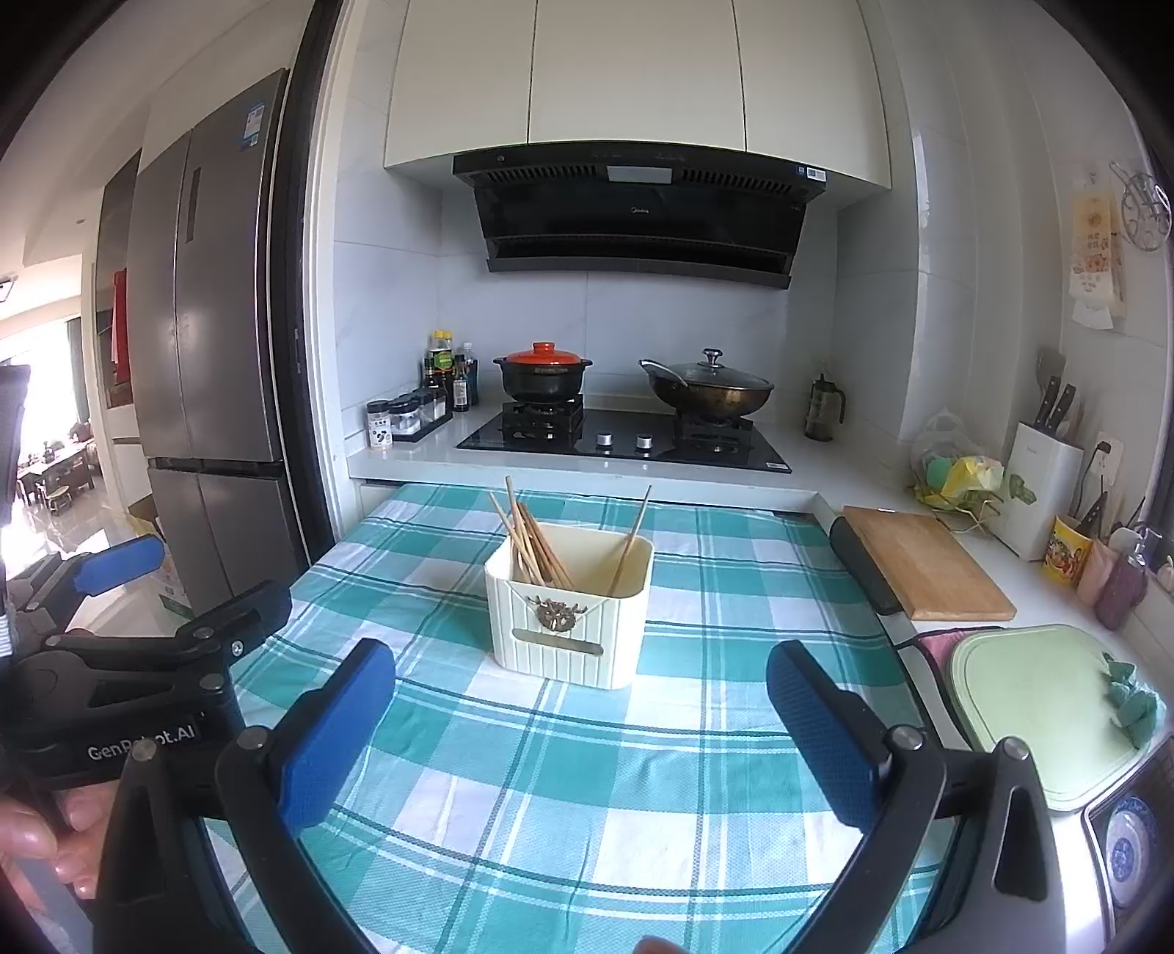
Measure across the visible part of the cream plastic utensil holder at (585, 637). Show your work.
True span ~ 15.7 cm
Edges: (487, 593), (645, 615)
Span in the image = sqrt((645 - 487)**2 + (615 - 593)**2) = 160 px
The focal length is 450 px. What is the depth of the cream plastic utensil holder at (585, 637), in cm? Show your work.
Depth = focal length * true span / span in the image = 450 * 15.7 / 160 = 44.2 cm
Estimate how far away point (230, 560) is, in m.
1.100
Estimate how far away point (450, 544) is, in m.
0.725
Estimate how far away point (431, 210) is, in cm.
111.9
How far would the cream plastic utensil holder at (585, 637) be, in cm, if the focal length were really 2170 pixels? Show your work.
Depth = focal length * true span / span in the image = 2170 * 15.7 / 160 = 212.9 cm
